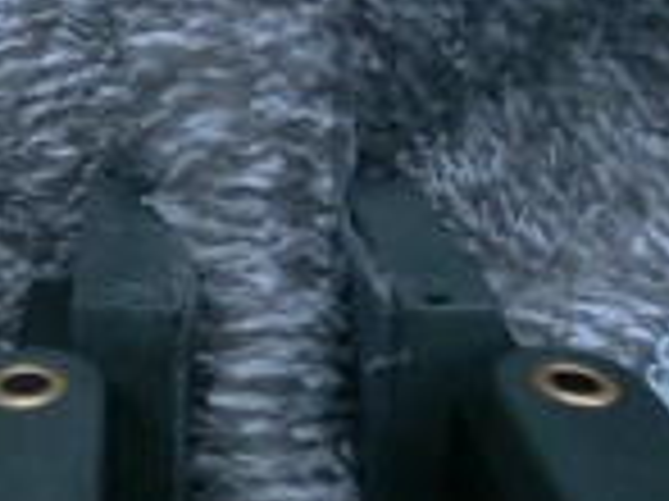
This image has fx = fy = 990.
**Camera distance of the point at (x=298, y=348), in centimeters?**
8.5 centimeters from the camera.

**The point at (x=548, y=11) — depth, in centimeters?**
10.0 centimeters, roughly.

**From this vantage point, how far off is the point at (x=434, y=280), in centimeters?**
The camera is 8.2 centimeters from the point at (x=434, y=280).

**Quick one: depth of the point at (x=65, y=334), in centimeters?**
About 8.0 centimeters from the camera.

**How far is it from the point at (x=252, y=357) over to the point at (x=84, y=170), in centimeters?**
Somewhere around 2.5 centimeters.

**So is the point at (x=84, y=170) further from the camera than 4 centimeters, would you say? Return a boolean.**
true

